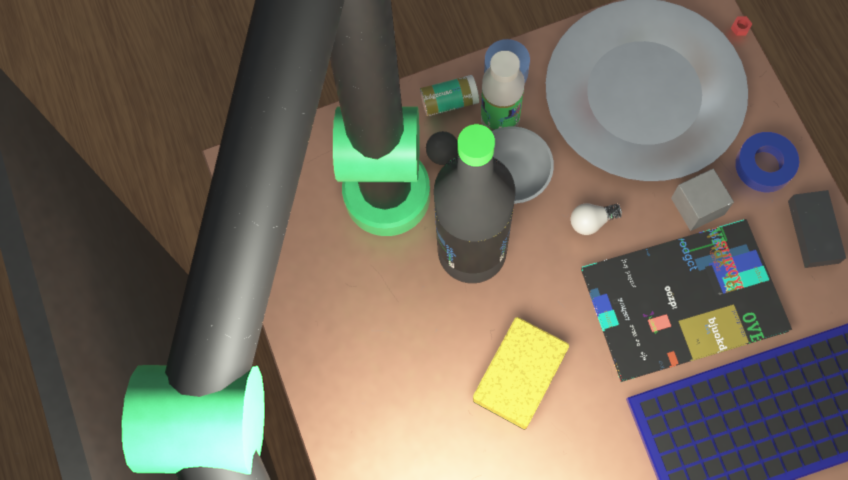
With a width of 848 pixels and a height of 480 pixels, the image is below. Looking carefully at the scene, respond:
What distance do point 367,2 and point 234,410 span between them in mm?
307

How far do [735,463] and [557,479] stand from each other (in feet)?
0.586

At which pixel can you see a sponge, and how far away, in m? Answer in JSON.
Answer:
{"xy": [520, 373], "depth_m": 1.061}

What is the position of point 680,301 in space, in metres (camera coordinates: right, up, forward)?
(0.272, -0.065, 1.098)

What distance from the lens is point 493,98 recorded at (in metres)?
1.090

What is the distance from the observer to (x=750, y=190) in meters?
1.146

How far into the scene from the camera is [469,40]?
1931mm

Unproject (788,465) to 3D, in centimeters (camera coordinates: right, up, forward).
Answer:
(36.6, -22.6, 103.8)

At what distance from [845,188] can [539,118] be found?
0.882 metres

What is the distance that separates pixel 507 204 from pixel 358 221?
23.3cm

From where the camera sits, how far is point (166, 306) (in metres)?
1.284

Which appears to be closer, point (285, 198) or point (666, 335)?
point (285, 198)

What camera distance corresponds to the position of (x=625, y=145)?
1.161 metres

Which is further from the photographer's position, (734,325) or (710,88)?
(710,88)

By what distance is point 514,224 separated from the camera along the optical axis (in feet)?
3.750

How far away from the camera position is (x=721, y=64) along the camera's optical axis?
1181mm

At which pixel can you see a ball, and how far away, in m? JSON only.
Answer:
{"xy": [442, 147], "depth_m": 1.135}

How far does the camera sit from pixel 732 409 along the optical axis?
1059mm

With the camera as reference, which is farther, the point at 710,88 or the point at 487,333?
the point at 710,88
